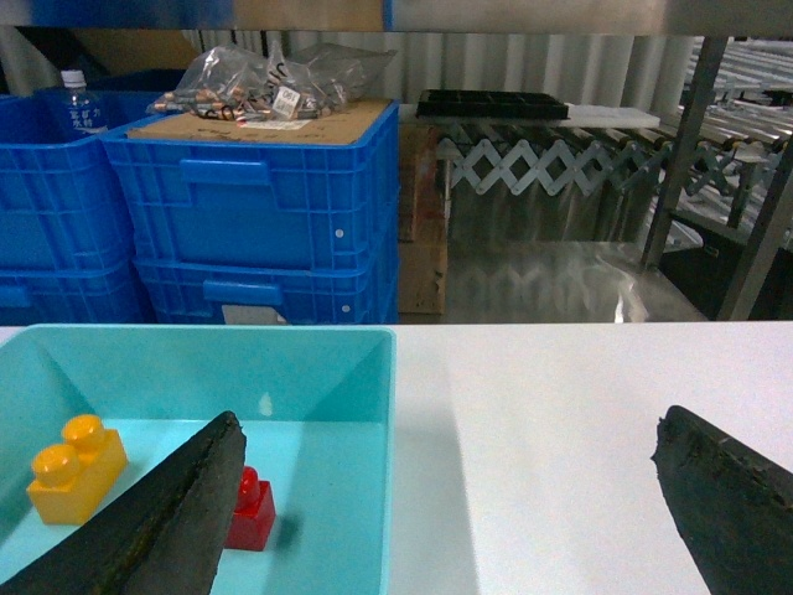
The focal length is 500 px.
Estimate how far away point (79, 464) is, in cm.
35.8
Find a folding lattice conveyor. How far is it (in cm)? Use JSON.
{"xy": [558, 163], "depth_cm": 149.5}
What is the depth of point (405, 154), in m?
0.985
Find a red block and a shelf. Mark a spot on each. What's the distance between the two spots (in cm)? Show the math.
Red block: at (254, 513), depth ≈ 32.8 cm
Shelf: at (684, 149), depth ≈ 121.2 cm
Gap in the image plane ≈ 94.9 cm
Depth gap = 121.2 - 32.8 = 88.4 cm
Distance = √(gap in the image plane² + depth gap²) = √(94.9² + 88.4²) = 129.7 cm
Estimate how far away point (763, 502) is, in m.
0.076
